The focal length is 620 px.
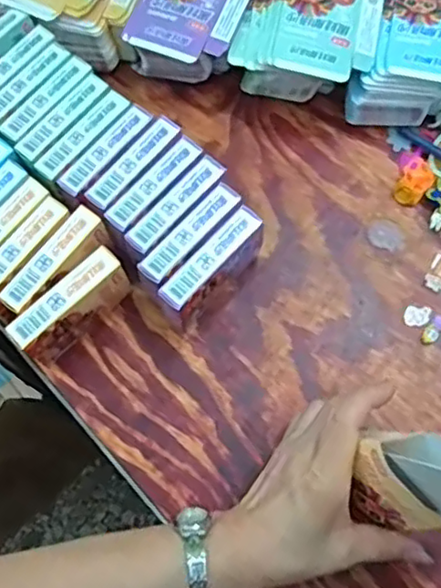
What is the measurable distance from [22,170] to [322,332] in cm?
26.6

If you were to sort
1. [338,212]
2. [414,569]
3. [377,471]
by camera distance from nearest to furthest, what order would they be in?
[377,471]
[414,569]
[338,212]

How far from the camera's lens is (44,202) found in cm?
46.5

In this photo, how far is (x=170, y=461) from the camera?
1.536 ft

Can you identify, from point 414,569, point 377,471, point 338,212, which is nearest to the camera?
point 377,471

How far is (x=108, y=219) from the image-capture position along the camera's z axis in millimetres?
459

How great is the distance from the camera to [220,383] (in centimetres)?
48.7

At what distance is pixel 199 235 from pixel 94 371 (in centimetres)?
13.7

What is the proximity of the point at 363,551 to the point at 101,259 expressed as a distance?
0.256m

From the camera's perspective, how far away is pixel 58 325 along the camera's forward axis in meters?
0.444

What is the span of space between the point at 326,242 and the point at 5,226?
0.257 meters

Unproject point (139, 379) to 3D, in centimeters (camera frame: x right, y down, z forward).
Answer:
(-6.3, 6.6, 48.8)

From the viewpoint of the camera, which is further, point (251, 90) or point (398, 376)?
point (251, 90)

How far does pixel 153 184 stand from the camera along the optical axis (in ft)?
1.535

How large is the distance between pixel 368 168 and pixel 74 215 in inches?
10.12

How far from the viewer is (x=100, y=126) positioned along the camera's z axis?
0.486m

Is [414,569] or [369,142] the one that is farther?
[369,142]

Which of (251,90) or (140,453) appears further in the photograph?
(251,90)

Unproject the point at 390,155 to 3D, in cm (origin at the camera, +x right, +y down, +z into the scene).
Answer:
(14.8, -12.2, 54.8)

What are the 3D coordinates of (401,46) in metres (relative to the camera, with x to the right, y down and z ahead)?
(0.148, -0.203, 0.510)

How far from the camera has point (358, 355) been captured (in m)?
0.493

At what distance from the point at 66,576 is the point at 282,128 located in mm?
395

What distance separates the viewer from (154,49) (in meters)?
0.524
